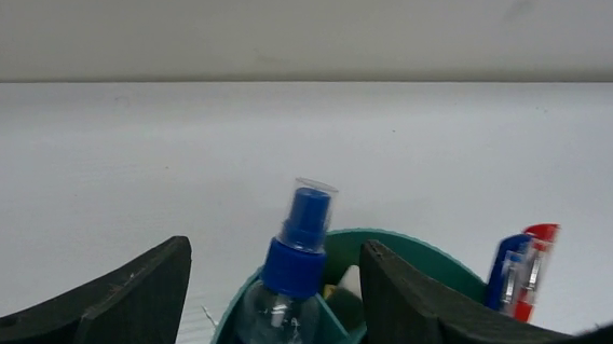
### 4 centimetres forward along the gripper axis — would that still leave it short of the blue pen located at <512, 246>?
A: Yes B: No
B

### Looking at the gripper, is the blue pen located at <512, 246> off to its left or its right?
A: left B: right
B

